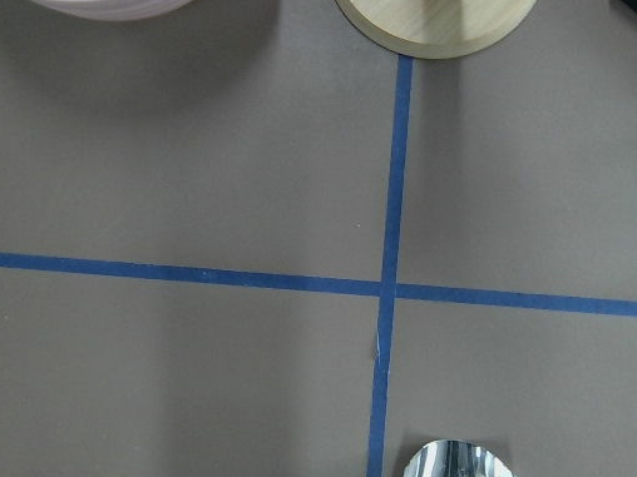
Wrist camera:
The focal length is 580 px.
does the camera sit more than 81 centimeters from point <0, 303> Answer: No
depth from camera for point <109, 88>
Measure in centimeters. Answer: ~40.7 centimeters
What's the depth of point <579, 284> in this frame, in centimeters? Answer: ~37.9 centimeters
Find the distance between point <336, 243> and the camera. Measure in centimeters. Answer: ~39.0 centimeters
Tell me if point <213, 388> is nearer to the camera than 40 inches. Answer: Yes
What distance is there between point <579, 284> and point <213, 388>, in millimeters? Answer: ~253 millimeters
